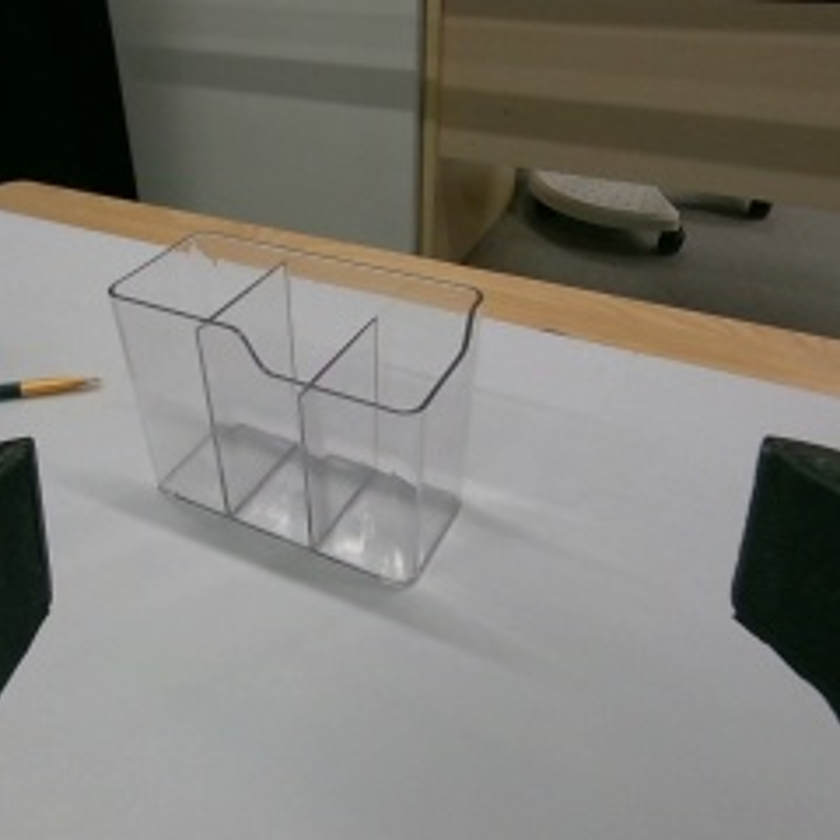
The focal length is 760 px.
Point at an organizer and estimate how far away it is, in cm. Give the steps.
Pixel: (299, 351)
Edges: (132, 372), (464, 442)
Apparent size = sqrt((464 - 132)^2 + (442 - 372)^2) = 339 px
Real size ≈ 13.0 cm
Distance from the camera = focal length * real size / apparent size = 760 * 13.0 / 339 = 29.1 cm
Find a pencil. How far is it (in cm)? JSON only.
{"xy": [26, 390], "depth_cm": 40.3}
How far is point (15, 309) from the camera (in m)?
0.486
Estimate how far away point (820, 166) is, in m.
1.200
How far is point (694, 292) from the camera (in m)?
1.633
